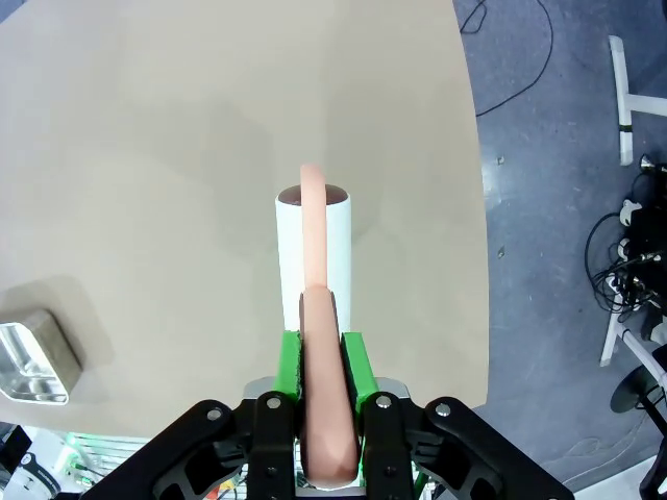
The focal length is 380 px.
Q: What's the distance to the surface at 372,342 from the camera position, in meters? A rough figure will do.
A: 0.39 m
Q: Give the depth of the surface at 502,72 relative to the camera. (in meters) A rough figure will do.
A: 0.95 m
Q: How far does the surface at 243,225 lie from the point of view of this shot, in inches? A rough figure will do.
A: 13 in
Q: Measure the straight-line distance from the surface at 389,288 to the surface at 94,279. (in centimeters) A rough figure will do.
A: 33 cm
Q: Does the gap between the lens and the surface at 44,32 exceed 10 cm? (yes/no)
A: yes
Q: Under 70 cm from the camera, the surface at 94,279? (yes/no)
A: yes
